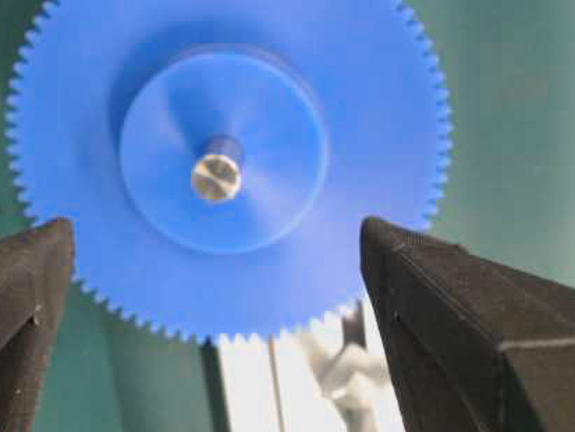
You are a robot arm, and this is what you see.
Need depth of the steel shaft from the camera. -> 21.6 cm
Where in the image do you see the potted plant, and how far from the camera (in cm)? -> not in the image
